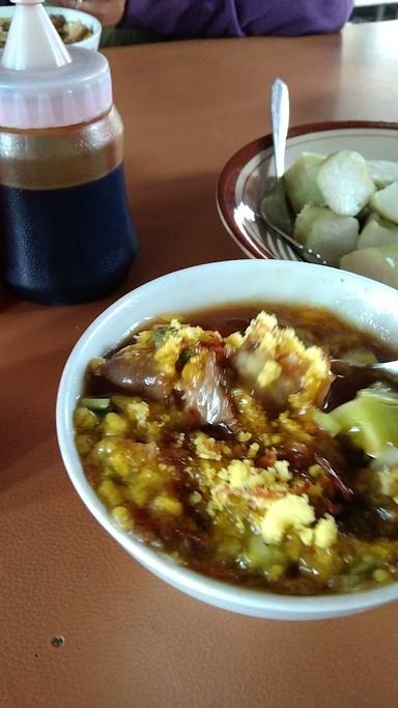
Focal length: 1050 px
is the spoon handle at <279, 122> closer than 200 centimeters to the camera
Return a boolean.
true
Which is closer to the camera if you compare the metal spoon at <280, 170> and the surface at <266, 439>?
The surface at <266, 439> is the nearer one.
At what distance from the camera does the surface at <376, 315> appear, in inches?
Approximately 23.0 inches.
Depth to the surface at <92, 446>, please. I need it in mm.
It's about 516 millimeters away.
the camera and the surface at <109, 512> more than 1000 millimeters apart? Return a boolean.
false
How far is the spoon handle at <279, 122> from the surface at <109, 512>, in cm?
35.1 centimeters
